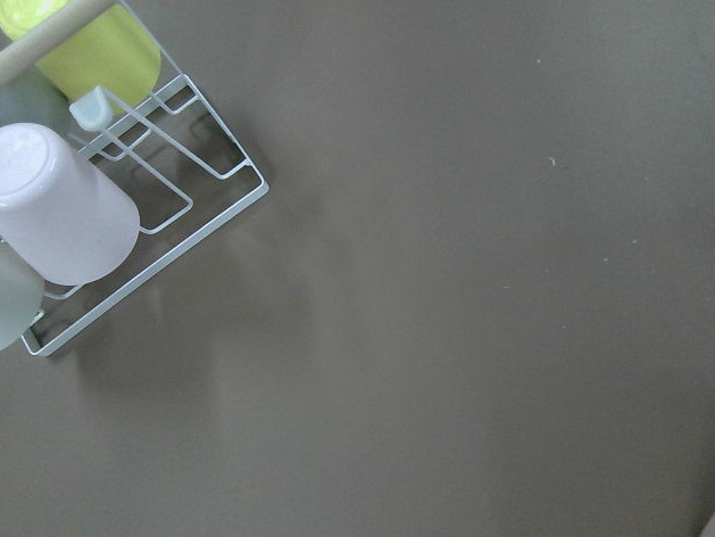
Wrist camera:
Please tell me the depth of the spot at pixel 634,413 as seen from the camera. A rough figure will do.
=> Roughly 36 cm from the viewpoint.
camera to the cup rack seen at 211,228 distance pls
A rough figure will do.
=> Close to 43 cm.
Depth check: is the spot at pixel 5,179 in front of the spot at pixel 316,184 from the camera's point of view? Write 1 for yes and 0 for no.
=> 1
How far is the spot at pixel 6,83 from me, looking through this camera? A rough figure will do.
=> Roughly 29 cm from the viewpoint.
